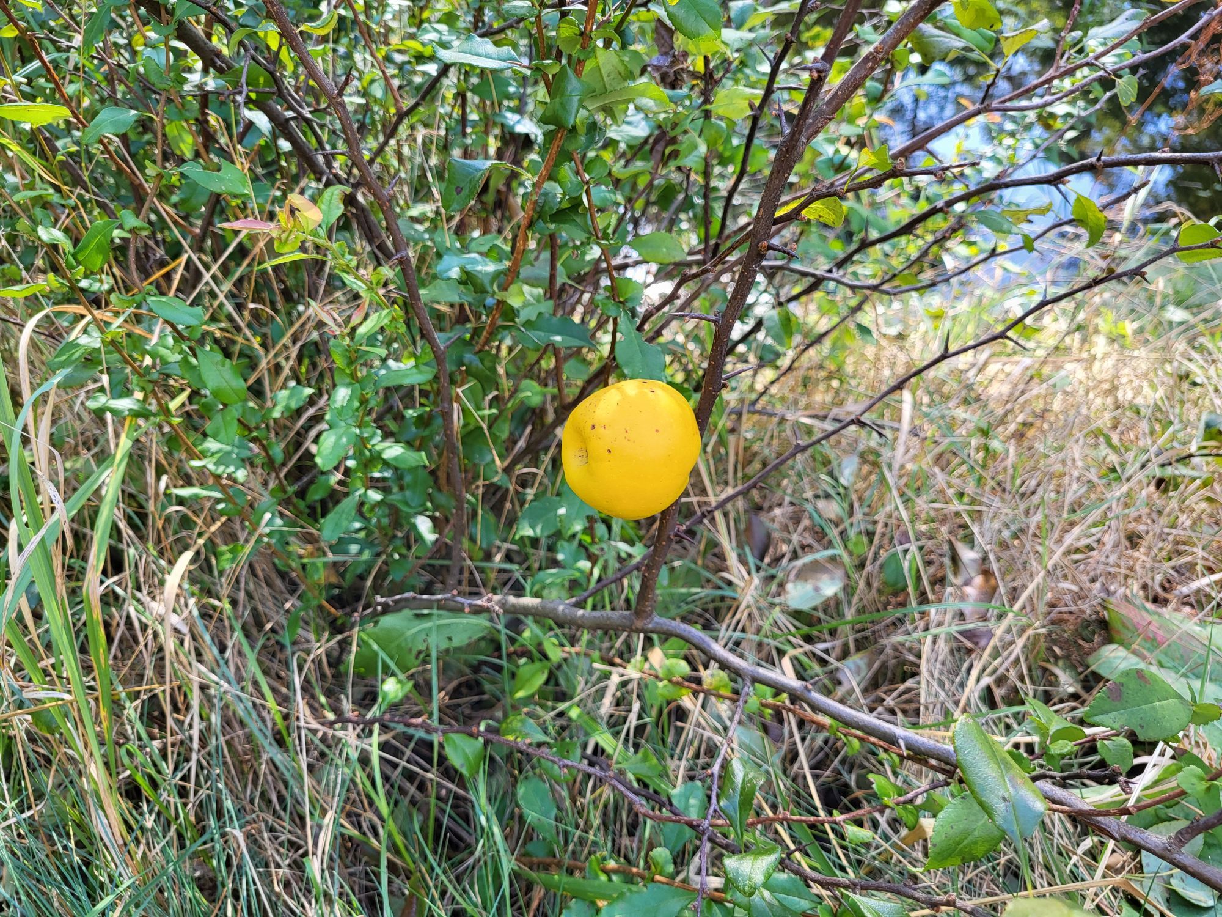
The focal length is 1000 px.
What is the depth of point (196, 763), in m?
0.522
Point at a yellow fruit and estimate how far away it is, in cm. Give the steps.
Pixel: (630, 447)
Opposite edges: (584, 499), (678, 394)
Size in the image = sqrt((678 - 584)**2 + (499 - 394)**2) = 141 px
True size ~ 5.2 cm
Distance from the camera = focal length * true size / size in the image = 1000 * 5.2 / 141 = 36.9 cm
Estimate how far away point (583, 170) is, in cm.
41.5
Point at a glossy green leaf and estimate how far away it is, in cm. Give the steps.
Pixel: (997, 781)
Opposite edges: (957, 722), (1031, 834)
Size in the image = sqrt((1031 - 957)**2 + (834 - 722)**2) = 134 px
True size ~ 4.2 cm
Distance from the camera = focal length * true size / size in the image = 1000 * 4.2 / 134 = 31.3 cm
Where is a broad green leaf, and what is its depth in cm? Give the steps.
Pixel: (413, 639)
Opposite edges: (352, 654), (490, 622)
Size in the image = sqrt((490 - 352)**2 + (654 - 622)**2) = 142 px
True size ~ 7.6 cm
Distance from the camera = focal length * true size / size in the image = 1000 * 7.6 / 142 = 53.5 cm
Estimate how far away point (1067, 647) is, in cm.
60.7
